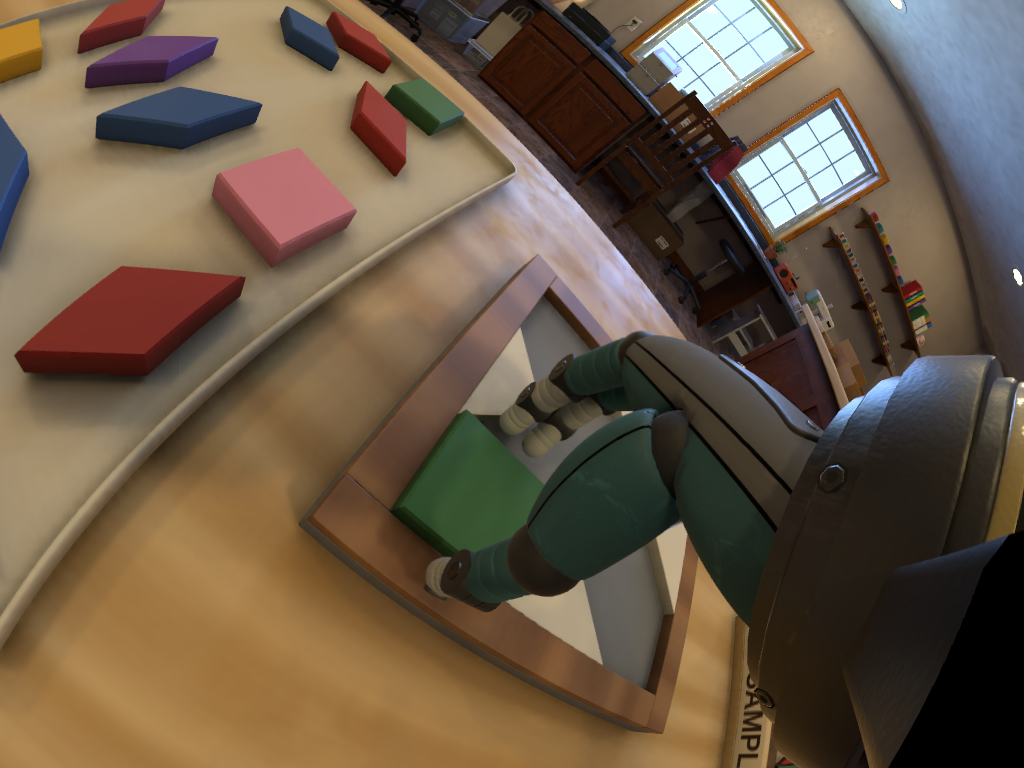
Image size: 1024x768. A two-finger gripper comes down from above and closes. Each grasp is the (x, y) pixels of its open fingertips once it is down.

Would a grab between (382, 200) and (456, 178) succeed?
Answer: No

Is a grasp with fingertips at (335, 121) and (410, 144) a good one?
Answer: Yes

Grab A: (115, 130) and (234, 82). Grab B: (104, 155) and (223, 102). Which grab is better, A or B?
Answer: B

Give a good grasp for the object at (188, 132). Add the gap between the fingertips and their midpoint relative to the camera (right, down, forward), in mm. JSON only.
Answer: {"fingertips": [[132, 98], [200, 172]], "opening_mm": 77, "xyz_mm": [-174, -125, 133]}

